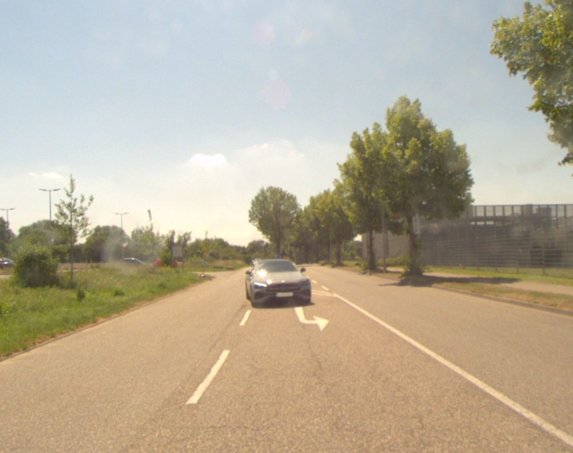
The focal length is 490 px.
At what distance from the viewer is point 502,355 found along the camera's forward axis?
7302 mm

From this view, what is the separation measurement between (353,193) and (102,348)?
987 inches

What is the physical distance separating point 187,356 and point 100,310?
7.30 m

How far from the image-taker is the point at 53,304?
14975 millimetres

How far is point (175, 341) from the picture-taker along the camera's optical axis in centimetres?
1022

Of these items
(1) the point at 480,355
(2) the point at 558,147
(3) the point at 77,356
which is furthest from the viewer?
(2) the point at 558,147

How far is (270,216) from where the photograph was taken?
217ft

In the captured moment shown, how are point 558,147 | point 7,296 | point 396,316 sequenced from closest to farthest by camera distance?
point 558,147
point 396,316
point 7,296

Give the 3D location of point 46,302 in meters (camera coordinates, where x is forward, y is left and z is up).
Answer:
(15.31, 7.19, -2.32)

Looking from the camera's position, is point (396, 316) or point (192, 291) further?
point (192, 291)

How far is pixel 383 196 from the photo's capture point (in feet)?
84.5

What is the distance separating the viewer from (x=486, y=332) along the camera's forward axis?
9111 mm

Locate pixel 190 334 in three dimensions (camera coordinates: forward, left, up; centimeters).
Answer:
(1109, 212, -244)

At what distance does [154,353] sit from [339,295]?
35.7ft

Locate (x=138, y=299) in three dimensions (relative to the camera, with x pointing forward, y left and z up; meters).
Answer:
(18.64, 5.46, -2.77)

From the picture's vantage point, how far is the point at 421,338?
29.1 feet

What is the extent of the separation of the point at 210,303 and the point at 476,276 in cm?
1455

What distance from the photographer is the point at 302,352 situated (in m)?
8.35

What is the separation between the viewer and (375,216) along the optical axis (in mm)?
33340

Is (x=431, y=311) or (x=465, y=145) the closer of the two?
(x=431, y=311)

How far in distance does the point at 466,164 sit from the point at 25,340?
1905cm

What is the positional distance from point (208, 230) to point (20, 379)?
181ft

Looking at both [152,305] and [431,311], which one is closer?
[431,311]
